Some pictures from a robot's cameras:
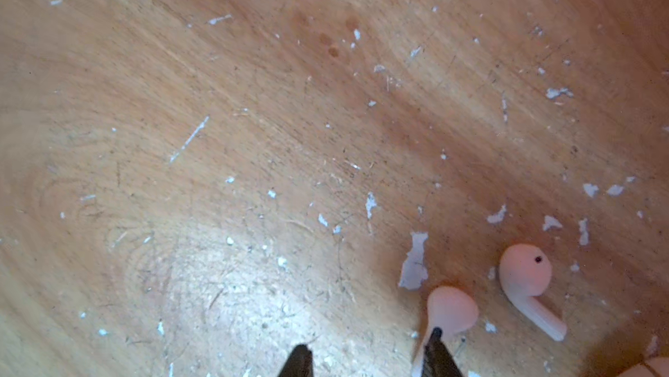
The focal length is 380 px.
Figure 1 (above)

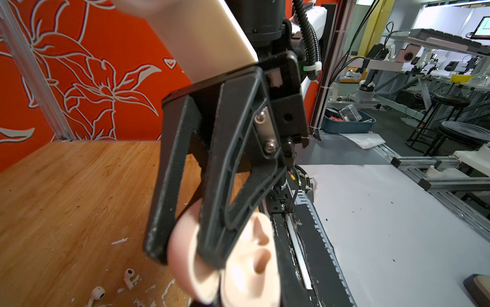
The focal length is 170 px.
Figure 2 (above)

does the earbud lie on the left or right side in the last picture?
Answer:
left
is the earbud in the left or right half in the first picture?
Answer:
right
